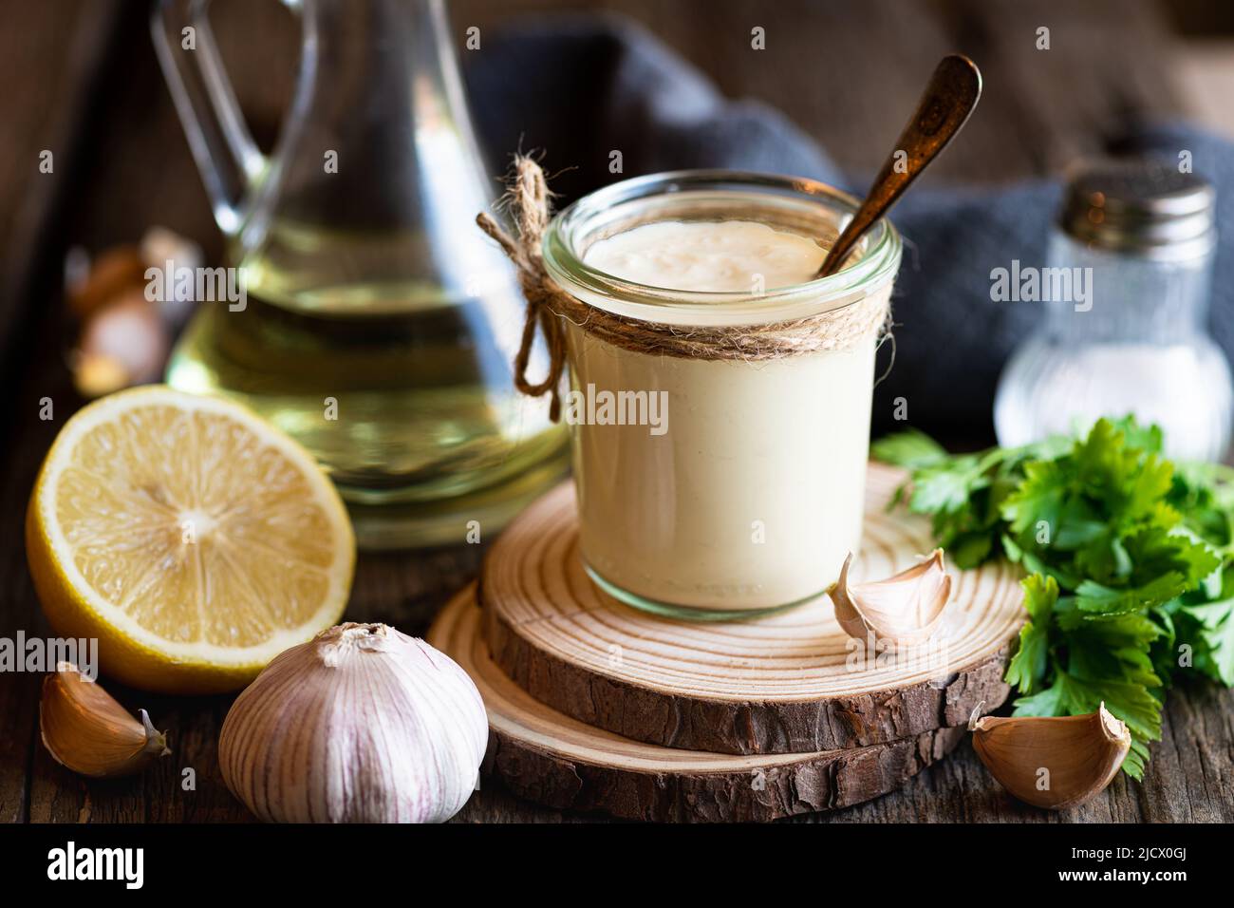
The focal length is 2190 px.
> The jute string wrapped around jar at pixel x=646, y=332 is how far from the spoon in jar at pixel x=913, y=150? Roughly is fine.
about 6 cm
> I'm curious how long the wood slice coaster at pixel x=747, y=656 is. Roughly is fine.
about 10 cm
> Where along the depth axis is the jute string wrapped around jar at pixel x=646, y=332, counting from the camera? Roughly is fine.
about 40 cm
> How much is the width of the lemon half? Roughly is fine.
about 6 cm
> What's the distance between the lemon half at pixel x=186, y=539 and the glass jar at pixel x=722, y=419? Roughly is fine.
about 11 cm
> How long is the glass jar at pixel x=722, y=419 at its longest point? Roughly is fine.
about 8 cm
